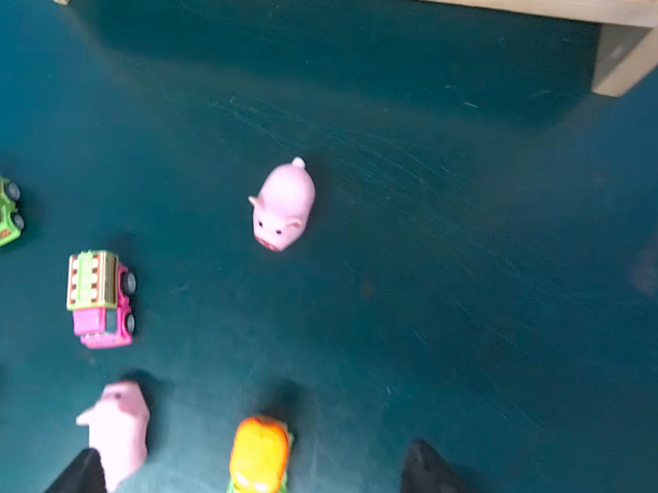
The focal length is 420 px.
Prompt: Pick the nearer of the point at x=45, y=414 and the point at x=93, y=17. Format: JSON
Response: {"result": "point at x=45, y=414"}

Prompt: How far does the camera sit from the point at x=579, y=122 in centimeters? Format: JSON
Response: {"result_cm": 26.6}

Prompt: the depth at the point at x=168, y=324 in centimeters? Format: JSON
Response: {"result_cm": 24.1}

